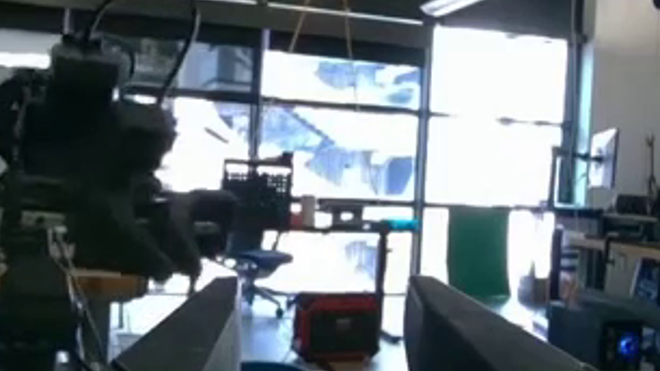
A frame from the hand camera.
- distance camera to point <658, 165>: 465 centimetres
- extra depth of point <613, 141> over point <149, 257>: 420 centimetres
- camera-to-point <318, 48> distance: 454 centimetres
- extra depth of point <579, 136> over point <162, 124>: 424 centimetres
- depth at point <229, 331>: 9 centimetres
